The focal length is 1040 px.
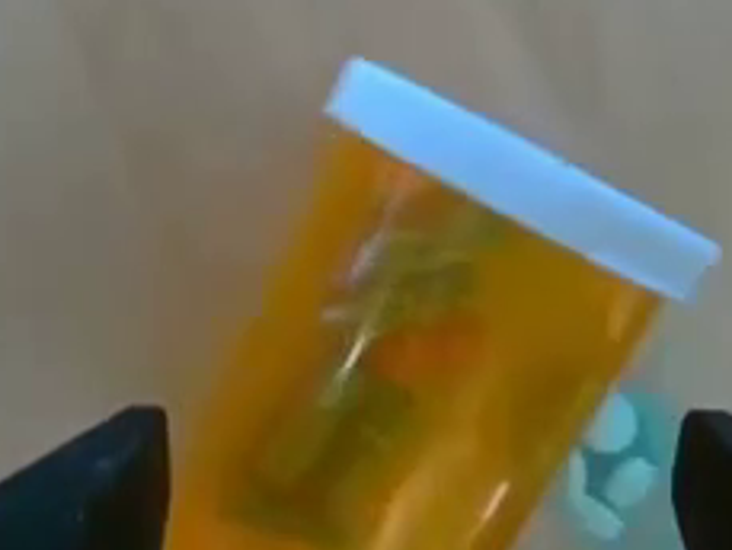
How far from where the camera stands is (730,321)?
0.510ft

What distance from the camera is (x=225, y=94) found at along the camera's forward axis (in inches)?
5.08

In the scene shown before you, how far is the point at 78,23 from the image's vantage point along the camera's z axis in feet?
0.402

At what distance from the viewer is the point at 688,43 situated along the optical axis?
5.69 inches

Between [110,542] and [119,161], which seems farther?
[119,161]

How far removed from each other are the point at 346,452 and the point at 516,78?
56 millimetres

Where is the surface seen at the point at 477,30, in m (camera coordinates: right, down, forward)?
(0.014, -0.032, 0.136)

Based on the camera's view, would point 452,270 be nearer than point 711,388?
Yes

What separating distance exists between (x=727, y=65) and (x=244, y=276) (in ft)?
0.241

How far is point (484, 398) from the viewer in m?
0.116

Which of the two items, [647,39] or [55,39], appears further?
[647,39]

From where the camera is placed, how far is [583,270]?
0.376 feet

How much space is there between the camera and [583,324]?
0.116 metres

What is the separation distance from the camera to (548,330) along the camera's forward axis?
0.116 meters

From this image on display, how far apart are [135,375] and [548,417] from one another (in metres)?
0.053

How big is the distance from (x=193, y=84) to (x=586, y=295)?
0.177 feet

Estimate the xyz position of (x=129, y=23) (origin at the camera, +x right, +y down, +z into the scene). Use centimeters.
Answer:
(-2.9, -3.0, 12.4)
